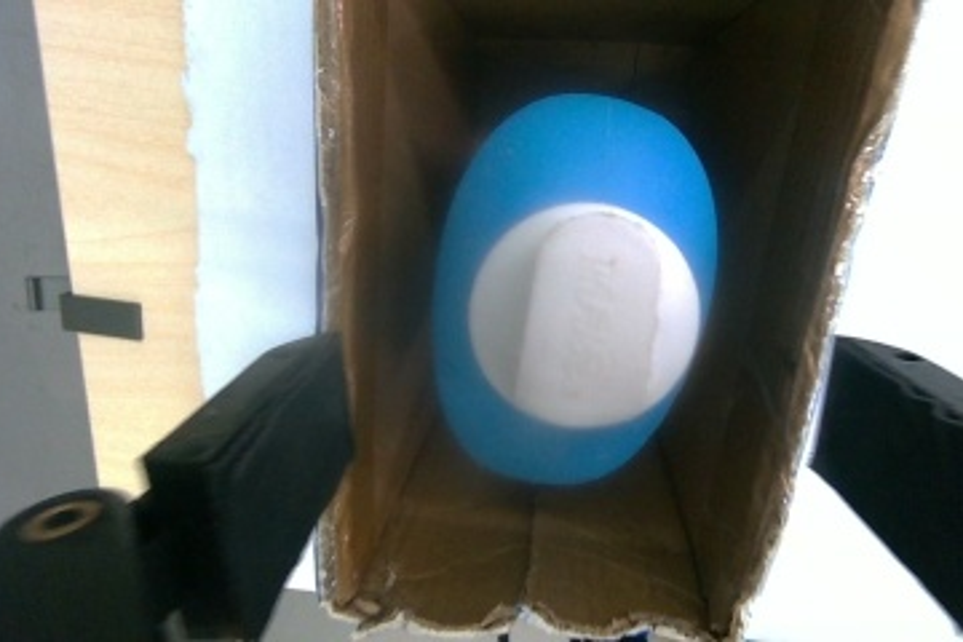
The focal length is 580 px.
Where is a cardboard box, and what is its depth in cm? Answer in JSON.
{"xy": [458, 547], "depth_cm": 15.9}
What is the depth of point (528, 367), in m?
0.078
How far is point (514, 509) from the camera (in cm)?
17.3
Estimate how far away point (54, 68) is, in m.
0.282
